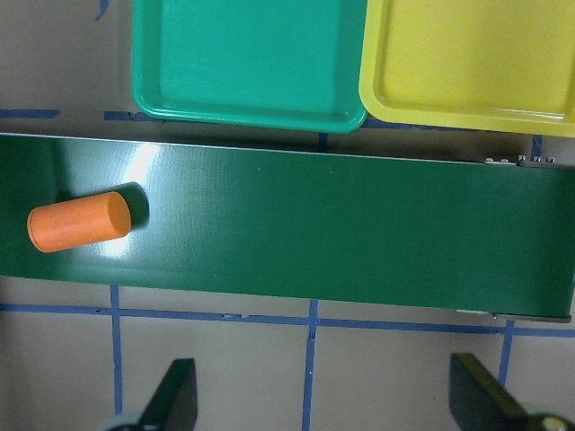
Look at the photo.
If I drew a straight line from the surface at (x=405, y=244) to the surface at (x=126, y=224), how long would it be? Tell me briefly.
Close to 0.278m.
If I drew a straight line from the surface at (x=72, y=334) to the surface at (x=430, y=190), how long would it be? Tell me briefly.
Close to 0.464m.
If I drew a straight line from the surface at (x=185, y=343) to the surface at (x=488, y=410), how long would it be? Tell me briefly.
Close to 0.459m.
What's the distance from my viewpoint to the surface at (x=430, y=190)? Tell me briefly.
Roughly 0.407m.
Work out which of the surface at (x=162, y=118) and the surface at (x=72, y=334) is closer to the camera. Tell me briefly.
The surface at (x=162, y=118) is closer.
is the surface at (x=405, y=244) closer than 0.2m to the camera
(Y/N)
N.
